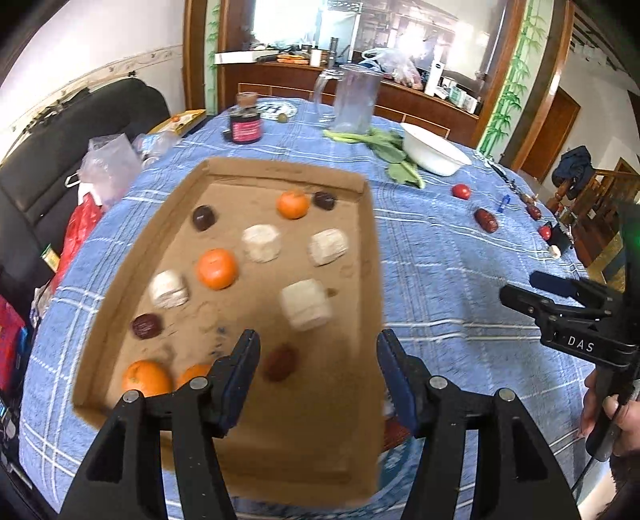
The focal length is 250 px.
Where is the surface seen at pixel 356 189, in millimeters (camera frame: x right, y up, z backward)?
(44, 94, -278)

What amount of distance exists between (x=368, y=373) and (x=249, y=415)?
86 mm

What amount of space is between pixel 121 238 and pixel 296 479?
279 millimetres

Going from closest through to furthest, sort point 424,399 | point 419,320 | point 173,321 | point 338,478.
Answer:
point 424,399 → point 338,478 → point 173,321 → point 419,320

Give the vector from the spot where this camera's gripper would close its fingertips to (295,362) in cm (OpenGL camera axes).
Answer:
(-1.6, -3.0, -3.3)

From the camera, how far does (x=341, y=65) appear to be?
0.330 metres

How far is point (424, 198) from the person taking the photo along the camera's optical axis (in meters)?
0.326

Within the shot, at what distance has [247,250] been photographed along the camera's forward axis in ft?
0.732

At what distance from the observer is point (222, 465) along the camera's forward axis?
0.372 feet

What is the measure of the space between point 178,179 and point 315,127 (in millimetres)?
296

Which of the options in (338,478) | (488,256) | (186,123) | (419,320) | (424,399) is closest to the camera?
(424,399)

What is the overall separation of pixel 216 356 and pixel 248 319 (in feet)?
0.127

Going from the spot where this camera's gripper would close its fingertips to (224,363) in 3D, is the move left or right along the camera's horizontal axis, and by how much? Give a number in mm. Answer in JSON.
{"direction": "left", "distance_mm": 36}

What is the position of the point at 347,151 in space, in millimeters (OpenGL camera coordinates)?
(50, 204, -389)

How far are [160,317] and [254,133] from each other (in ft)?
1.085

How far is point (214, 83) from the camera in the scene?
1007mm

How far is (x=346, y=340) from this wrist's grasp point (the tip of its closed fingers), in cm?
6.2

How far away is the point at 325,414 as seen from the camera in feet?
0.483

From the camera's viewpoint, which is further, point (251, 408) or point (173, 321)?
point (173, 321)

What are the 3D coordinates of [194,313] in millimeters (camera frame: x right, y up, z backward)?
(-99, -35, -177)

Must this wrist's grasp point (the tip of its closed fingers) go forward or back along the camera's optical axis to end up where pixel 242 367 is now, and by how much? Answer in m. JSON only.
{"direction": "back", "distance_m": 0.045}

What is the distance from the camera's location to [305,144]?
385 mm

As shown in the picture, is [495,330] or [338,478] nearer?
[338,478]

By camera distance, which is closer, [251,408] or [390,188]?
[251,408]

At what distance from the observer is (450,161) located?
34.7 cm

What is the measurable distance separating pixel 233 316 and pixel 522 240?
466 mm

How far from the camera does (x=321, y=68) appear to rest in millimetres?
739
